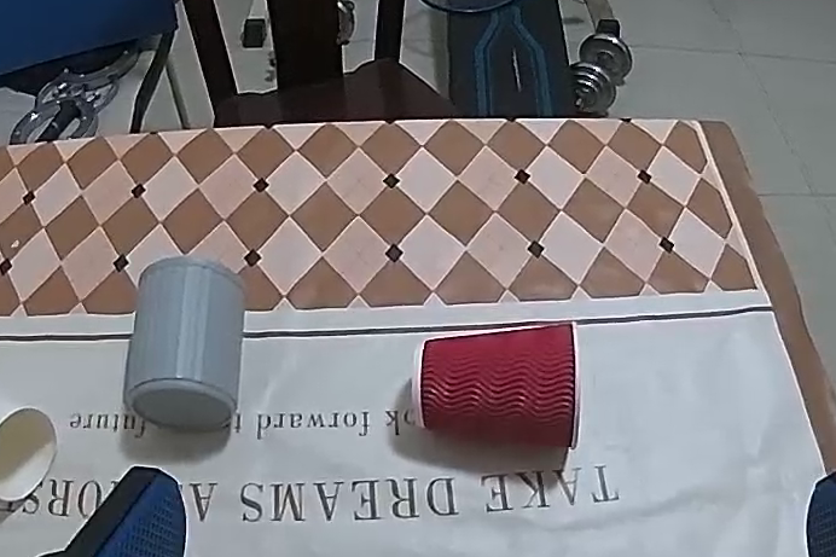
### I'm wondering how far the white paper cup at x=7, y=441 is from the grey ribbed mug at x=183, y=359. Report lengths in cm. Tell me briefly.
Best guess: 16.0 cm.

### open gripper how much for the red ribbed paper cup at x=504, y=387, in cm? Answer in a sentence.
I'd put it at 7.7 cm.

### Guess the length of the red ribbed paper cup at x=504, y=387. Report lengths in cm. Tell me briefly.
11.1 cm, roughly.

### Guess how far the white paper cup at x=7, y=441 is from the lens. Report lengths in cm. Tell me briefly.
45.2 cm or so.

